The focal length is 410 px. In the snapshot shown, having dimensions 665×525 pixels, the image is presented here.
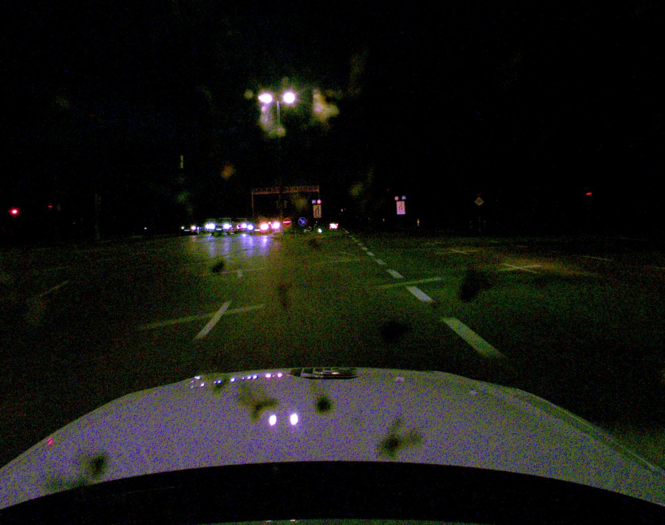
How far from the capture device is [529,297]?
7.72 meters

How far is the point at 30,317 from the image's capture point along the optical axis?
650 centimetres

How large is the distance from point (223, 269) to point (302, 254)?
5349 mm

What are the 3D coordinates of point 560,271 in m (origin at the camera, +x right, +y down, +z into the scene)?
(6.01, 0.20, 11.24)

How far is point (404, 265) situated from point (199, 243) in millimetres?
17033

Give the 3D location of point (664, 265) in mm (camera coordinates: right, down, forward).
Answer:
(9455, 34, 12184)

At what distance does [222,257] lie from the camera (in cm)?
1655

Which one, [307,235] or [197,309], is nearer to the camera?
[197,309]

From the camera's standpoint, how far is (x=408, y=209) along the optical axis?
75.0 meters

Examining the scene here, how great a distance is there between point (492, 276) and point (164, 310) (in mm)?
7720

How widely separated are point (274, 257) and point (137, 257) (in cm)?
590

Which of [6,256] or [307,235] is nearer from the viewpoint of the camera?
[6,256]

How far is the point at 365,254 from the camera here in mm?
16973

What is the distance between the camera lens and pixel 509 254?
15889mm

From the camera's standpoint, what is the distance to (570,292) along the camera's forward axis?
27.3 feet

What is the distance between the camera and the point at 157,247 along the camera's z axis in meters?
22.6

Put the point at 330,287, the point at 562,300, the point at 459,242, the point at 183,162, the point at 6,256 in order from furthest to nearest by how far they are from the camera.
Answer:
1. the point at 183,162
2. the point at 459,242
3. the point at 6,256
4. the point at 330,287
5. the point at 562,300

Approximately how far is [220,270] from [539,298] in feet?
27.5

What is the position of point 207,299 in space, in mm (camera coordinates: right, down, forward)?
(-2422, 685, 7983)

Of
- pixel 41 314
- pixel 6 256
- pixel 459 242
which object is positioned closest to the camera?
pixel 41 314

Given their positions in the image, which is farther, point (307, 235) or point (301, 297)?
point (307, 235)

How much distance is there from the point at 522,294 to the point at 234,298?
5548 mm

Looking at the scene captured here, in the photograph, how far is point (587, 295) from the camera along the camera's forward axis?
26.3 ft
